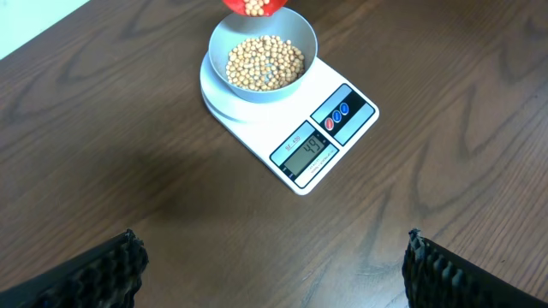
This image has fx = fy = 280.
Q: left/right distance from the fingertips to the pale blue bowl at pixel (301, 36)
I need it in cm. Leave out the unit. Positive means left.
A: -3.1
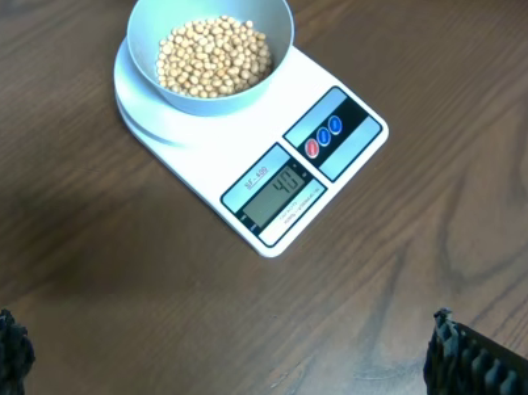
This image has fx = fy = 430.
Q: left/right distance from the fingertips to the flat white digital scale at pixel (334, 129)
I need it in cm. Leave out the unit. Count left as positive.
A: -8.5
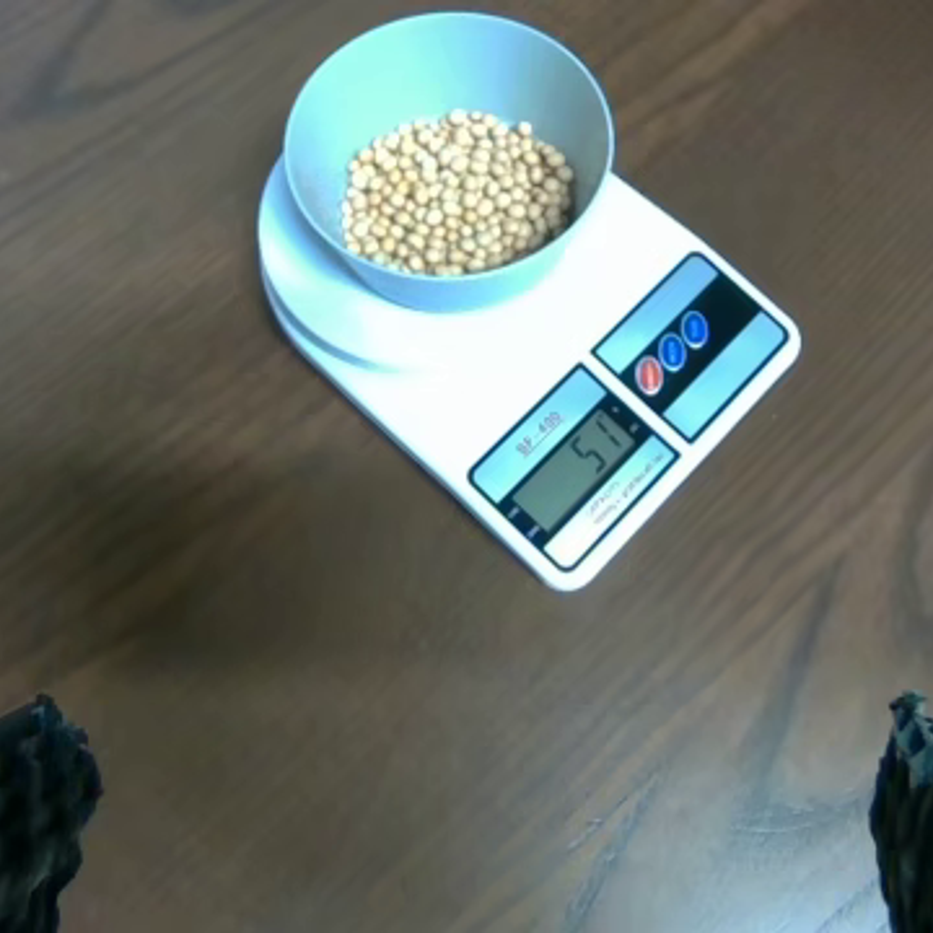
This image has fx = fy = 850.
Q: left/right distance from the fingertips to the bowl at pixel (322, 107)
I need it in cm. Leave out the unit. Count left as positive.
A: 6.3
